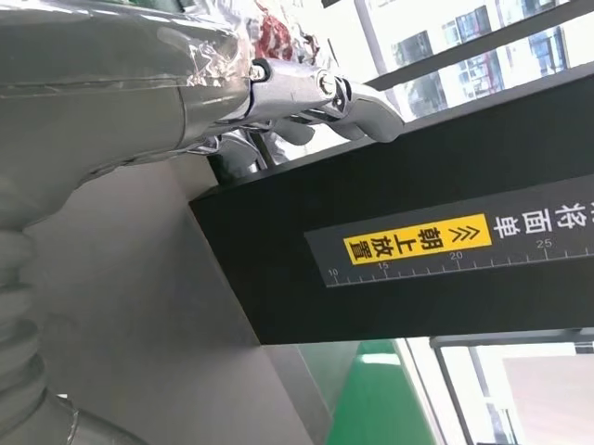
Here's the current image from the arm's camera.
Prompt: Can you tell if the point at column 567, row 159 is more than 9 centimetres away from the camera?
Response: Yes

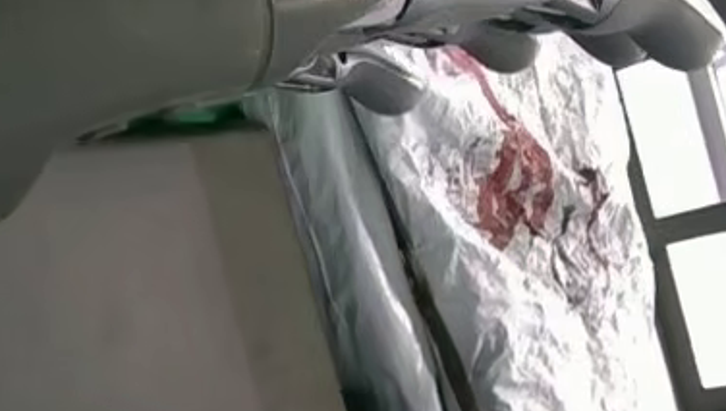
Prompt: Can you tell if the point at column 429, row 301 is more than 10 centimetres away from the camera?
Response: Yes

